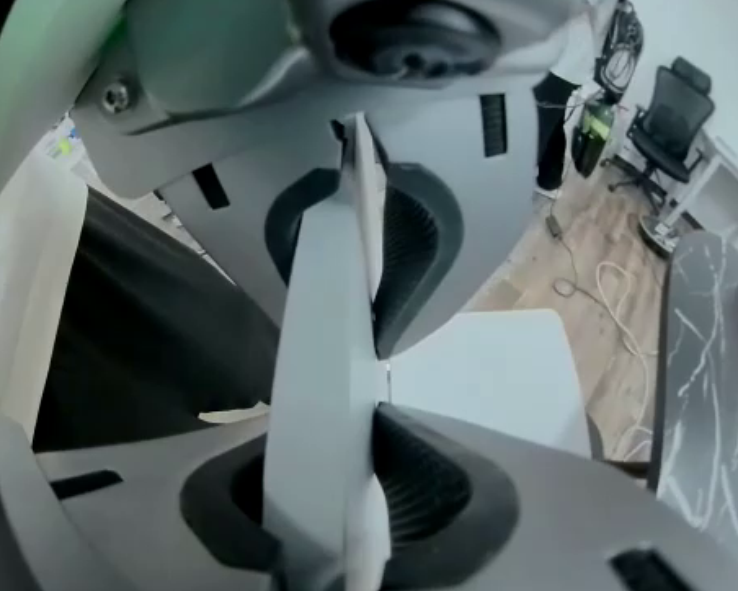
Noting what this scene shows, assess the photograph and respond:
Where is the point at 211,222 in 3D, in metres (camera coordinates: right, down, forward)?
(-0.057, -0.026, 0.077)

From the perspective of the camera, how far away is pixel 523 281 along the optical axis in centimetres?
100.4

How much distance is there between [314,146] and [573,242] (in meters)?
1.52

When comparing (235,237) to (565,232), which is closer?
(235,237)

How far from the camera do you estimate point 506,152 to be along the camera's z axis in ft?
0.25

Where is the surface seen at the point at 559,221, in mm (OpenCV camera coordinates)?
(1069, -405, 1167)

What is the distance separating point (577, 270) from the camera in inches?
40.05

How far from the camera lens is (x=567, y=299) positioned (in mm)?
951

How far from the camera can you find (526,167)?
0.08 metres

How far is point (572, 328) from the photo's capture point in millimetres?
889

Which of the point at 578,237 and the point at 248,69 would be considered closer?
the point at 248,69

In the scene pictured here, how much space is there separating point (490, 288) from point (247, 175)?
108.1 centimetres

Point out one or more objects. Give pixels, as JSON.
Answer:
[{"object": "backrest", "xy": [324, 364]}]

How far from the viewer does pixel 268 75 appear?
0.232 feet

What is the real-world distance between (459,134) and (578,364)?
1155mm

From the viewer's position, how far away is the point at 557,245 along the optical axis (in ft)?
3.57
